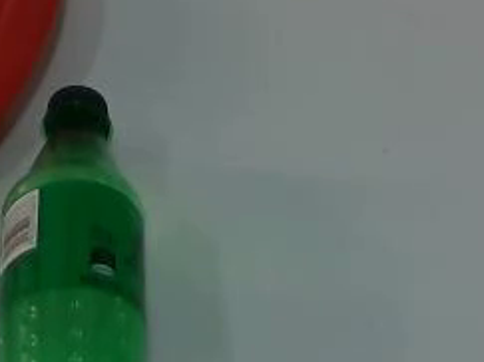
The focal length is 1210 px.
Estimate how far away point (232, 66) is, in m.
0.634
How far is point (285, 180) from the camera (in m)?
0.577
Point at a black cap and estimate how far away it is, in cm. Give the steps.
Pixel: (76, 108)
Endpoints: (46, 111), (106, 111)
Size in the image = 106 − 46 = 60 px
Physical size ≈ 2.7 cm
Depth = focal length × physical size ÷ size in the image = 1210 × 2.7 ÷ 60 = 54.5 cm
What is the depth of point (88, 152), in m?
0.522
